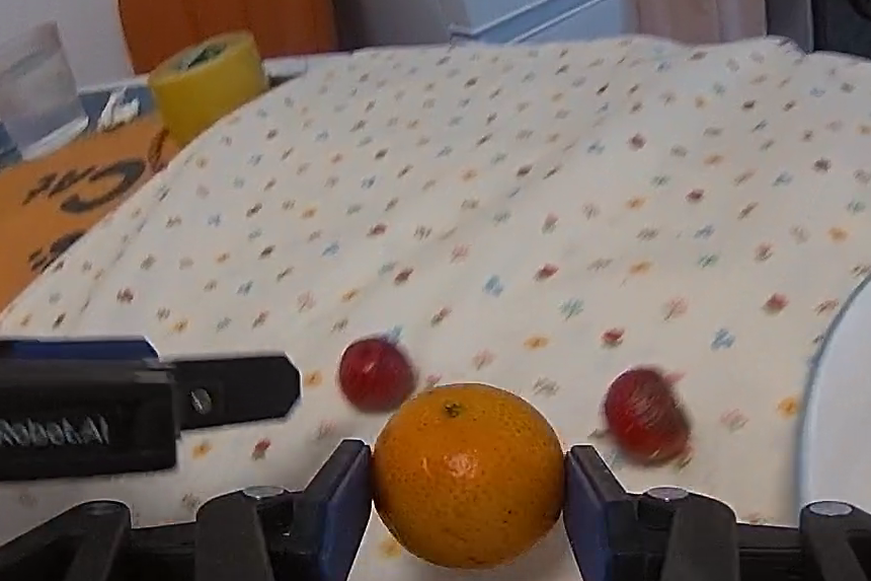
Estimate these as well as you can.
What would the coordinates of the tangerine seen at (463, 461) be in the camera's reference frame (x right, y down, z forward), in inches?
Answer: [-0.1, 1.2, 4.9]
